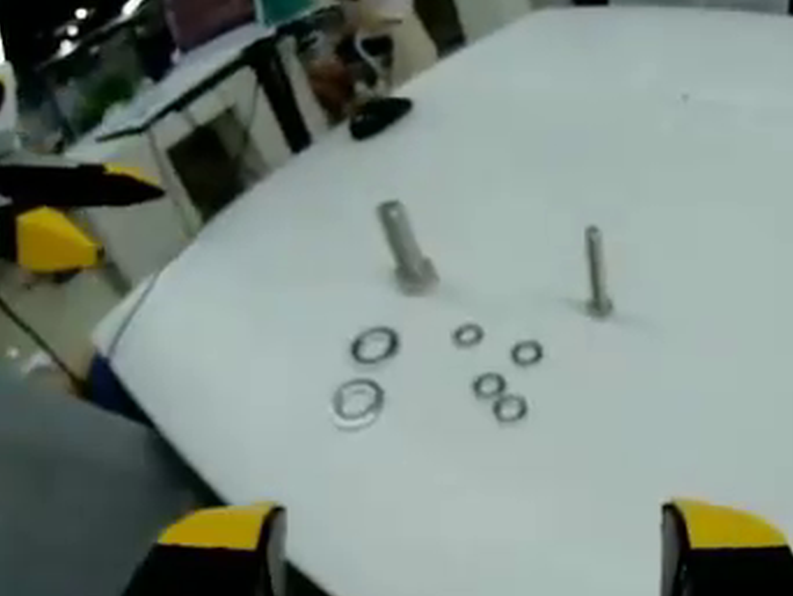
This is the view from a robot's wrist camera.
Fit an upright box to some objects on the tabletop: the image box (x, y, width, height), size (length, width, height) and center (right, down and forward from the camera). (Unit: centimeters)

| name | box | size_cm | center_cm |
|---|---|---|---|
| silver metal bolt | [584, 225, 30, 93] | [1.4, 1.1, 5.5] | [11.7, -1.1, 27.1] |

